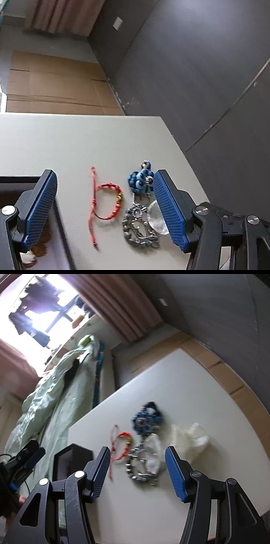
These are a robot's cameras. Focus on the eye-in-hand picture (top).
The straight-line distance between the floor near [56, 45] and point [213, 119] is 1.273 meters.
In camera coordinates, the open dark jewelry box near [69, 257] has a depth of 0.133 meters.
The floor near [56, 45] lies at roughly 1.284 meters from the camera.
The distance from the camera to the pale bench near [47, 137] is 0.259 meters.
